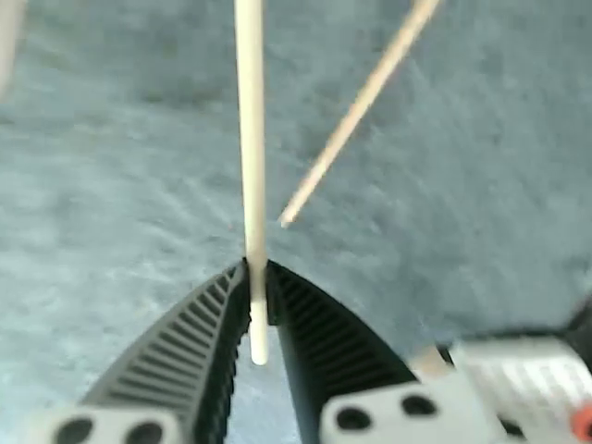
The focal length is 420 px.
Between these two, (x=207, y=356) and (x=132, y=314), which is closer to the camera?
(x=207, y=356)

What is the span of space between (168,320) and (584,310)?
0.197 meters

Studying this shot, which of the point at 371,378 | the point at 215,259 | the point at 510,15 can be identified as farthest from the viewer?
the point at 215,259

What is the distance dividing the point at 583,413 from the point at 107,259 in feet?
0.826

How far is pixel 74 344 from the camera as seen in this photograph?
243mm

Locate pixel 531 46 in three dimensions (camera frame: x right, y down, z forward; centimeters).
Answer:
(9.7, -7.2, 17.1)

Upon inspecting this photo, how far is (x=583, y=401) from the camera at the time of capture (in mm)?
201

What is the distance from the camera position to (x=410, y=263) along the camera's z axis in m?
0.205

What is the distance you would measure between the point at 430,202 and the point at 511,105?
5.2 cm

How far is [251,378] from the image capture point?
235 mm

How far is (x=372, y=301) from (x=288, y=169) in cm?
7.9

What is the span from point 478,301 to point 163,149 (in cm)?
17.1

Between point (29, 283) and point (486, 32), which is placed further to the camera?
point (29, 283)

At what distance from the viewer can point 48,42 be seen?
19.2 centimetres

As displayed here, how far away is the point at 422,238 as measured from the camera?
0.657 feet

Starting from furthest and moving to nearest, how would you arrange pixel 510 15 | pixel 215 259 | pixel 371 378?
1. pixel 215 259
2. pixel 510 15
3. pixel 371 378

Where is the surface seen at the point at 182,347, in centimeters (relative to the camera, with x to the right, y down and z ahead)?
(-2.5, 2.8, 9.3)

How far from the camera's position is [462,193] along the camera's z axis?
0.192 metres

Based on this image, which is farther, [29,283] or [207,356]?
[29,283]

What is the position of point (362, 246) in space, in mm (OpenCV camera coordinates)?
(33, 11, 205)

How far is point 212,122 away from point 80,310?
13.3 centimetres

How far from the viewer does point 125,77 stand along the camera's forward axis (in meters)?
0.193

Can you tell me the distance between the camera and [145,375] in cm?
8.6
